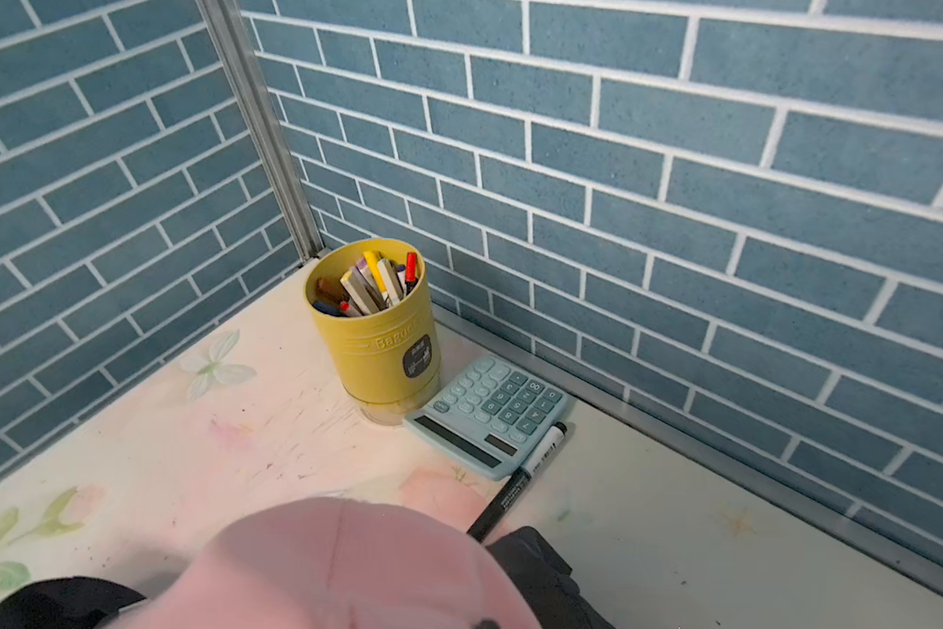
Do you know how wide the calculator is?
Answer:
0.117 metres
What's the camera depth reading for the calculator?
Answer:
0.518 metres
